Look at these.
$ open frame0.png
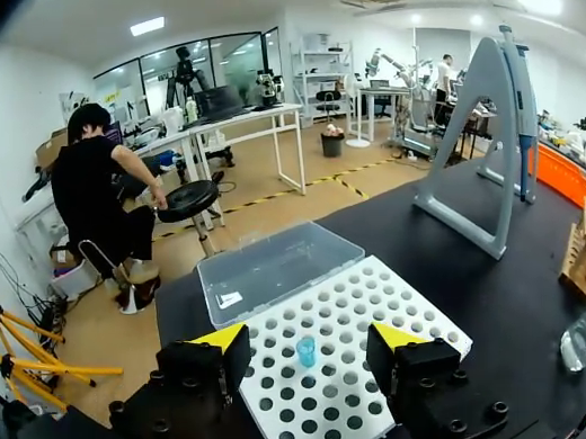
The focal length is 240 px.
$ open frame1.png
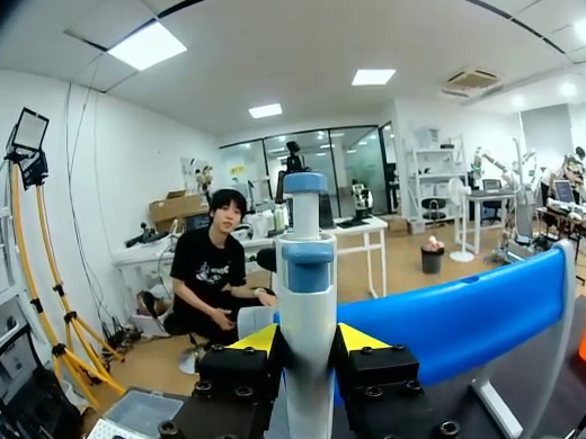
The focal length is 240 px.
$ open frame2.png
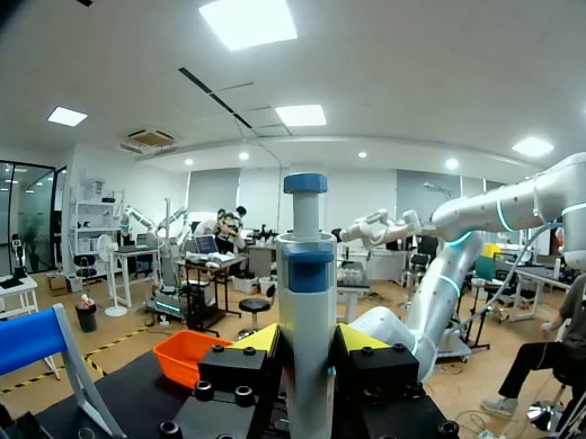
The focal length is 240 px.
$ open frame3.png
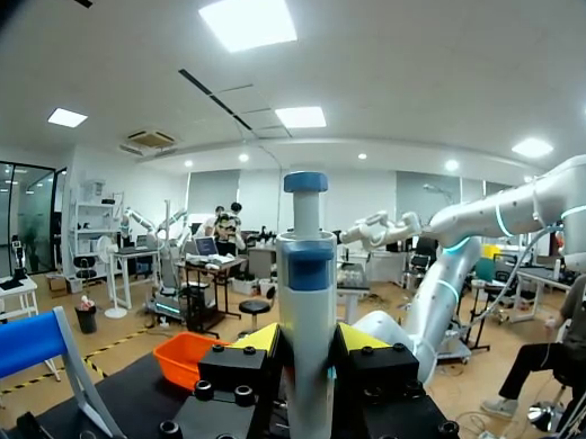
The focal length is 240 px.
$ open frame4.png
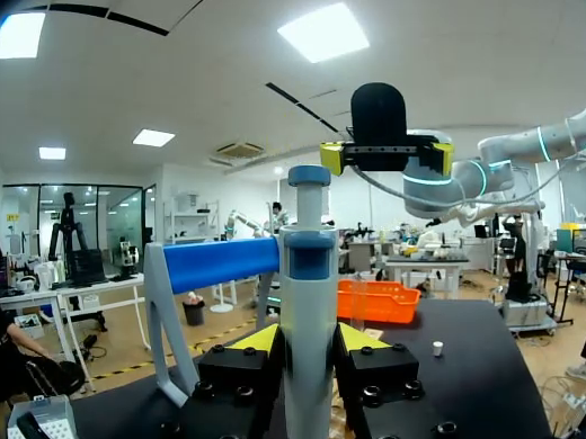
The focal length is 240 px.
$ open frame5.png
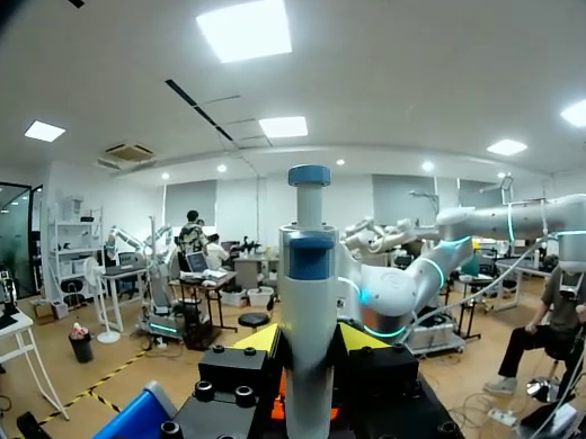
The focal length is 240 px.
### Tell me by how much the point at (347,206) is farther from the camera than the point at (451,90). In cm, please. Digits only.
333.4

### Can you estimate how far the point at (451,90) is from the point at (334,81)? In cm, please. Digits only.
123.4

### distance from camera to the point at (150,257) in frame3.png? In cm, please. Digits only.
422.4

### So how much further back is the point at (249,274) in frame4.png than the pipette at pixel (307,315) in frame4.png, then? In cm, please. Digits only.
32.0

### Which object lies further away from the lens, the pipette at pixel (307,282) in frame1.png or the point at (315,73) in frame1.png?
point at (315,73) in frame1.png

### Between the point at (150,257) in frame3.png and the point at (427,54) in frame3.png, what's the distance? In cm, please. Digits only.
534.7

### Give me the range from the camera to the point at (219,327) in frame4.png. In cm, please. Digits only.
235.1

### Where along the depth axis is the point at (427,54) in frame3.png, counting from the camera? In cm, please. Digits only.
140.1

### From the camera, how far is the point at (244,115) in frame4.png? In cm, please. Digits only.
301.3

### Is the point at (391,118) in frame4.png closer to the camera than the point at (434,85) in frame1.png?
yes

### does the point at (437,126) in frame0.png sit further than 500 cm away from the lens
no

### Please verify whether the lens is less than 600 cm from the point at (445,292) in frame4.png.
yes

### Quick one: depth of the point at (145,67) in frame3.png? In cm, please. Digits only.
164.2

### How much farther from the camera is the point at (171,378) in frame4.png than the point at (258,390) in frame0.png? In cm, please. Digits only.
24.8

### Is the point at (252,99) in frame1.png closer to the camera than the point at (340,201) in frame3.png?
yes

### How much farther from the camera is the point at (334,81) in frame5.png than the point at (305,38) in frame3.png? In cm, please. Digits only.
50.7

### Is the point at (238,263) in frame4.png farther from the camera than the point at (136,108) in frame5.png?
no

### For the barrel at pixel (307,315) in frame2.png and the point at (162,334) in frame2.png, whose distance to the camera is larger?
point at (162,334) in frame2.png

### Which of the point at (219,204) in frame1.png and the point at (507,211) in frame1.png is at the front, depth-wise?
point at (219,204) in frame1.png

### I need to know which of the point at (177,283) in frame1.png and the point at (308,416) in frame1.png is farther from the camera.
point at (177,283) in frame1.png

